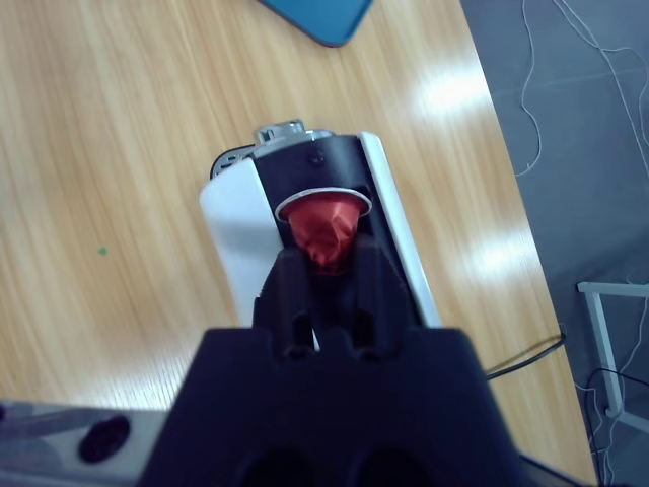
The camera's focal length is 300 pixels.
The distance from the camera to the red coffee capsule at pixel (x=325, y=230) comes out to 11.3 centimeters.
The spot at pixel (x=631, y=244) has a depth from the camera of 171.8 centimeters.
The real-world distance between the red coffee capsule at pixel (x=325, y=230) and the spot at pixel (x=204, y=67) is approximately 31.4 centimeters.
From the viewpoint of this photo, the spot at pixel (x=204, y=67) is 32.1 centimeters away.
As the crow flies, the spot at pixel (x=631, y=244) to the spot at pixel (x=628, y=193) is 30.0 centimeters.
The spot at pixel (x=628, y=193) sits 172.9 centimeters from the camera.
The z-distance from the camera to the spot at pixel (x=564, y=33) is 162.2 centimeters.
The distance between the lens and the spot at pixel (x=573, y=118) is 160.8 centimeters.
